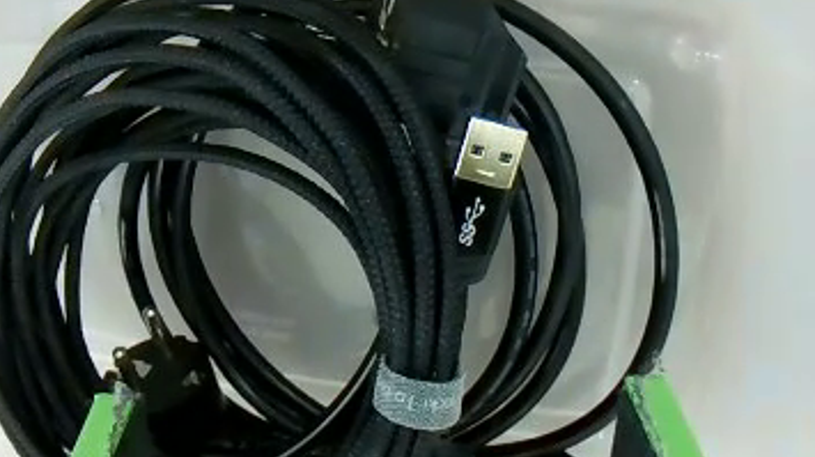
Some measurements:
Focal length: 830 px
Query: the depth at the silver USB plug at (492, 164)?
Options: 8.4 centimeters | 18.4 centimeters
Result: 18.4 centimeters
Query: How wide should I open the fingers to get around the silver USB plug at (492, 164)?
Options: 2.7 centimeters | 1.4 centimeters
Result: 1.4 centimeters
